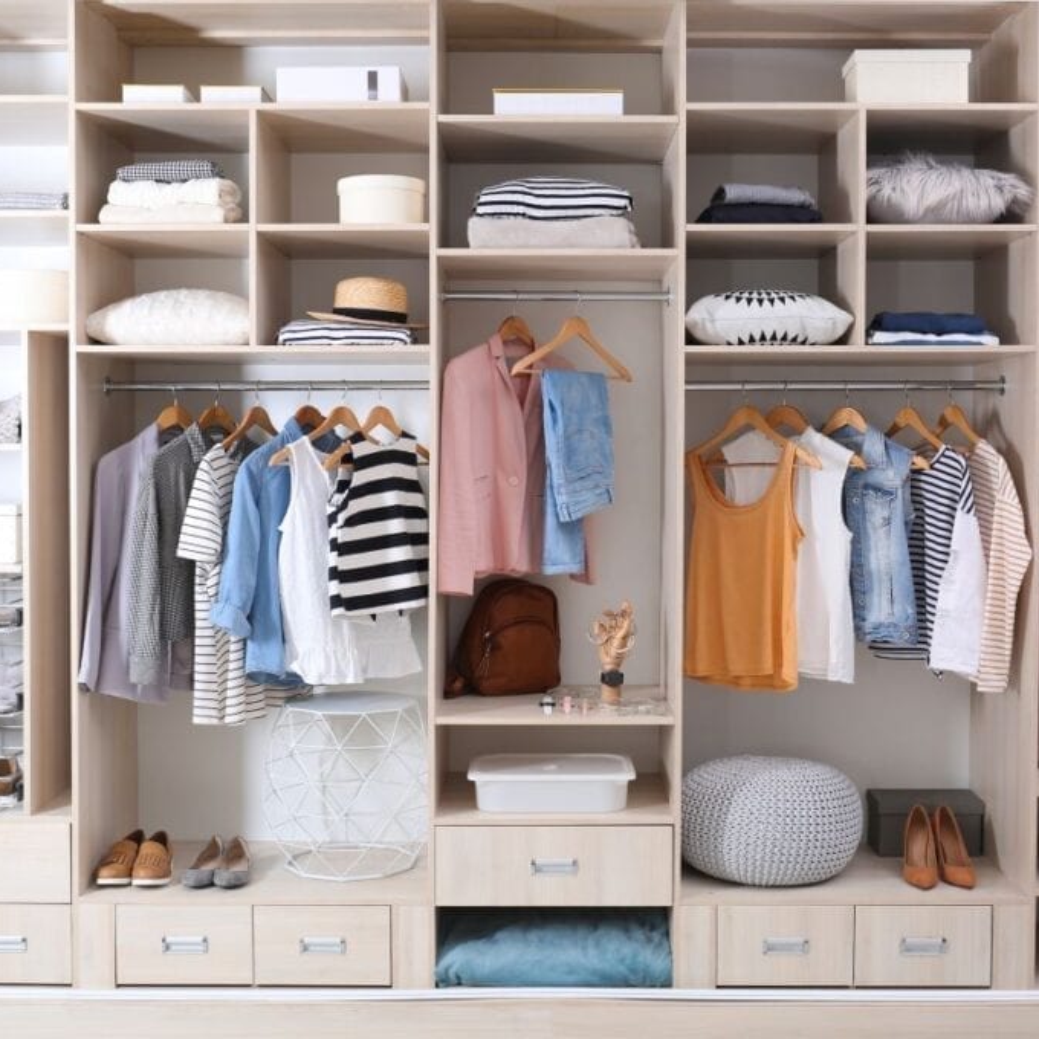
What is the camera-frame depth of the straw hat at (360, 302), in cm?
340.4
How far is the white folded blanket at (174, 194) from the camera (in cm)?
335.7
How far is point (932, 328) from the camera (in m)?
3.336
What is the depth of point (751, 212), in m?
3.346
